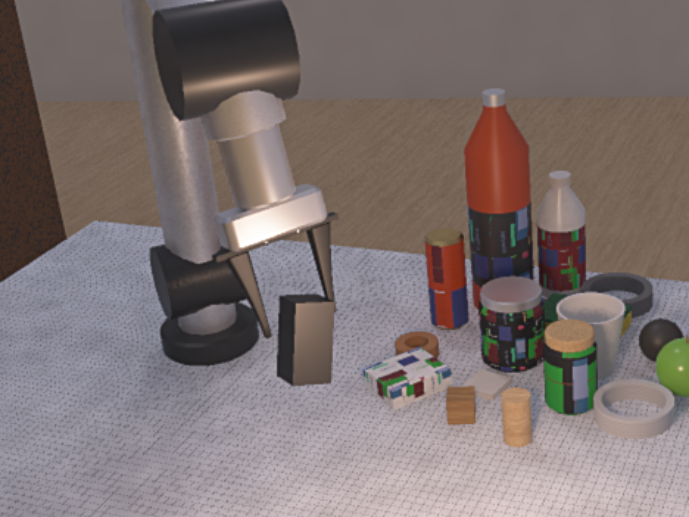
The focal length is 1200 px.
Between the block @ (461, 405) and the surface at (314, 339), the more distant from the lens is the block @ (461, 405).
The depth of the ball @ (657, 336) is 4.8ft.
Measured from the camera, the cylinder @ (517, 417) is 4.5ft away.
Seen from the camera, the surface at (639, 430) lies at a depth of 4.5ft.
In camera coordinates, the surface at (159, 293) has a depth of 5.4ft.
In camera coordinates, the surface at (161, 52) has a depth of 3.7ft.
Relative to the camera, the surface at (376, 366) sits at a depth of 5.0ft.
